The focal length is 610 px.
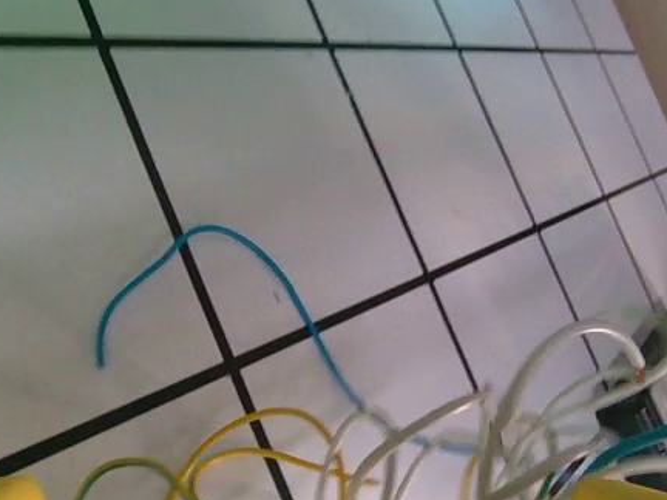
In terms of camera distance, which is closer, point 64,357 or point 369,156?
point 64,357

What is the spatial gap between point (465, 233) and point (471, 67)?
105 mm

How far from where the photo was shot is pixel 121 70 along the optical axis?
0.578 feet

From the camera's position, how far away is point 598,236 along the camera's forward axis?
1.181 feet

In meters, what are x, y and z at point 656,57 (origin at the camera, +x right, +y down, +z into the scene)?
(0.295, -0.175, 0.584)

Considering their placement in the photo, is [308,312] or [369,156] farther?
[369,156]

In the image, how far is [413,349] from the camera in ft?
0.721

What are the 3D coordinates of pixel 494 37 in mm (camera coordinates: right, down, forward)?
(90, -119, 356)

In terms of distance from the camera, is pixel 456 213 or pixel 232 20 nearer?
pixel 232 20

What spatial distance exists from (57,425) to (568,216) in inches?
11.41

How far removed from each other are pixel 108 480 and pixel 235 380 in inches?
1.72

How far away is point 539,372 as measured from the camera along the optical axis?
0.270 m

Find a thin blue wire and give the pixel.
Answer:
[212, 229]

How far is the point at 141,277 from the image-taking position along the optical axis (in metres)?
0.158

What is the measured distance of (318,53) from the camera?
242 millimetres

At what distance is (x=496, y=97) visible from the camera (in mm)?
332

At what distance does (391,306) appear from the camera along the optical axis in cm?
22.0

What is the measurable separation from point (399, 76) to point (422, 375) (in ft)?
0.439
